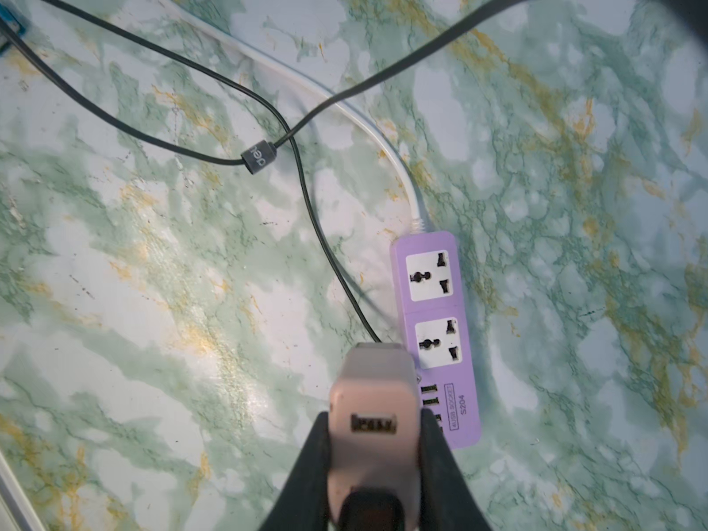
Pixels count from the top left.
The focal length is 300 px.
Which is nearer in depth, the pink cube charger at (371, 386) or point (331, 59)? the pink cube charger at (371, 386)
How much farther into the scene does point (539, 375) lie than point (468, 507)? 20.6 centimetres
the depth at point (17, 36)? 24.8 centimetres
